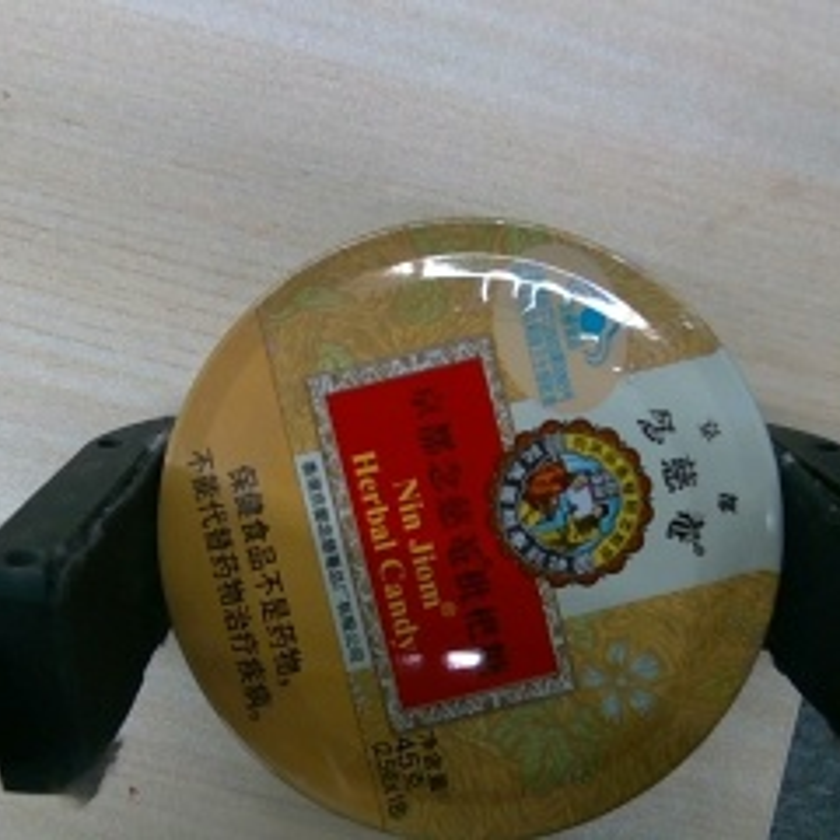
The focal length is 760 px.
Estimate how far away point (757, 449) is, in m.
0.073
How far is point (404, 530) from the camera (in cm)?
7.3
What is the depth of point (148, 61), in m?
0.108
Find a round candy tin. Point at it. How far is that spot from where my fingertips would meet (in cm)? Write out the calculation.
Where the fingertips would meet: pixel (451, 463), depth ≈ 11.2 cm
Round candy tin: pixel (470, 523), depth ≈ 7.3 cm
Ahead = object depth - fingertip depth = 7.3 - 11.2 = -3.9 cm
Right of the fingertips ≈ -0.1 cm
Down from the fingertips ≈ 0.3 cm
Straight-line distance = √(ahead² + right² + down²) = √((-3.9)² + (-0.1)² + 0.3²) = 3.9 cm
